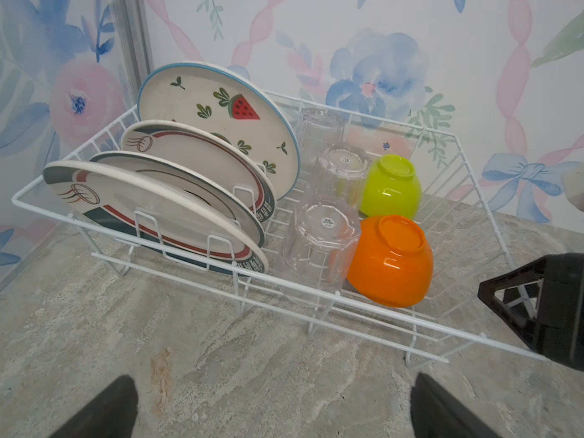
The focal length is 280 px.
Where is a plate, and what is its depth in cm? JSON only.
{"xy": [198, 94], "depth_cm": 30.0}
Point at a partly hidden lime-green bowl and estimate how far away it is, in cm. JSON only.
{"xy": [394, 185], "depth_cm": 39.9}
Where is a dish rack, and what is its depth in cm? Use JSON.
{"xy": [466, 232], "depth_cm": 46.2}
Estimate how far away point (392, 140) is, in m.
0.50
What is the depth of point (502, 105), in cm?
42.7
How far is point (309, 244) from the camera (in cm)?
26.1
